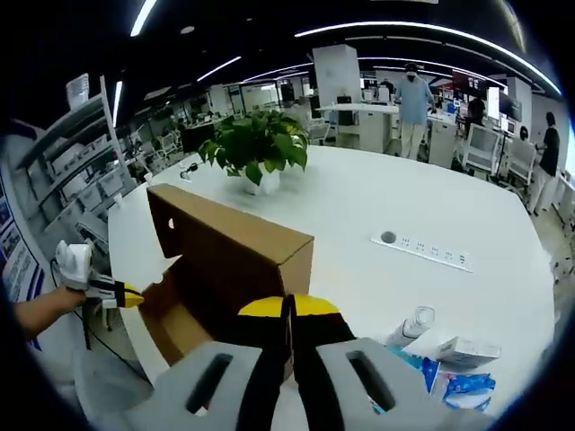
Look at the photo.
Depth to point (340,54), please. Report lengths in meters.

3.687 m.

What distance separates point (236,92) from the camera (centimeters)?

526.0 cm.

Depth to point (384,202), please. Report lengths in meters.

0.529 m.

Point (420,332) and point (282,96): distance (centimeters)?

646.9 cm.

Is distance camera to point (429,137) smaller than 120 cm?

No.

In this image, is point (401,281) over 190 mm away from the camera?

Yes.

